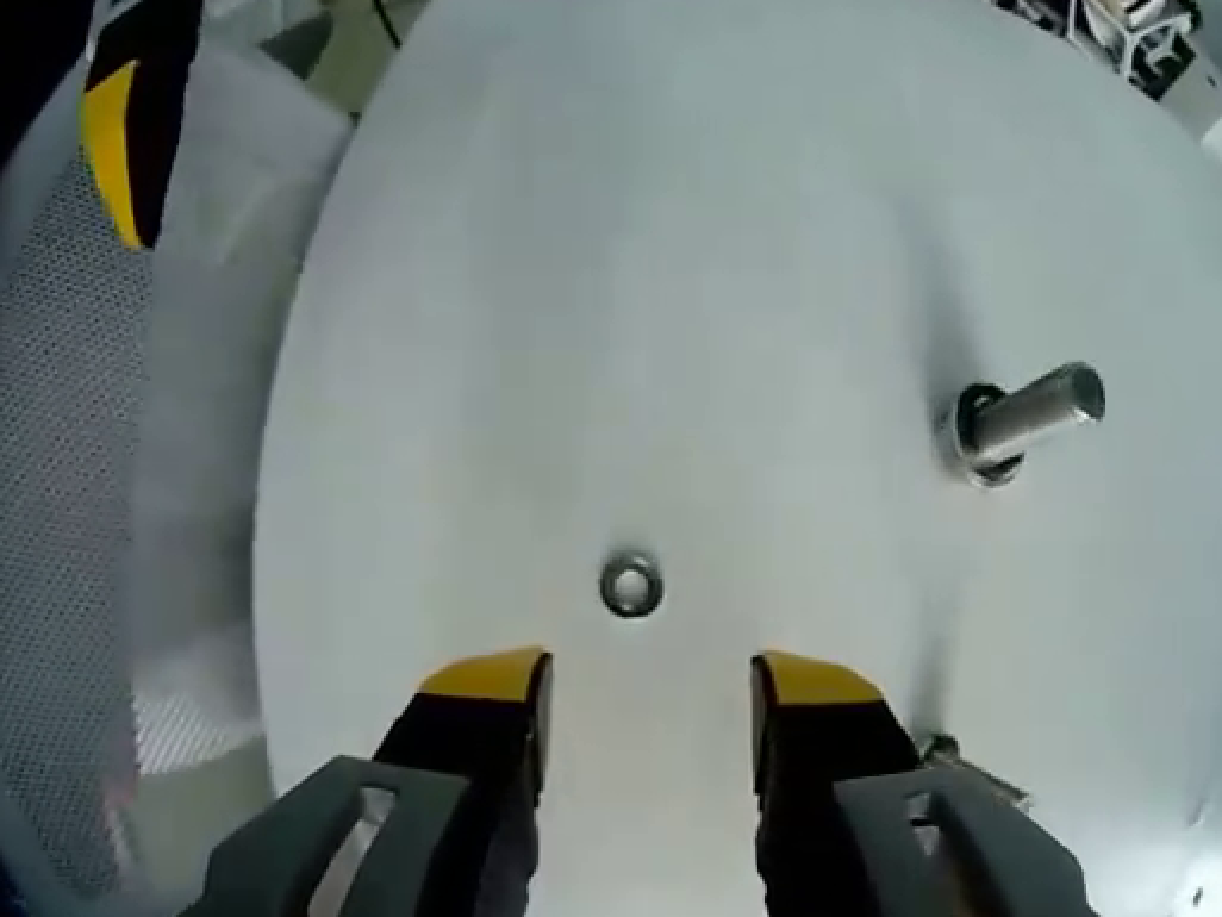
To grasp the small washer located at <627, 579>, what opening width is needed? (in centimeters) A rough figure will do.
2 centimeters.
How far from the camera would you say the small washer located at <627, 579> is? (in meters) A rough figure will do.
0.16 meters.
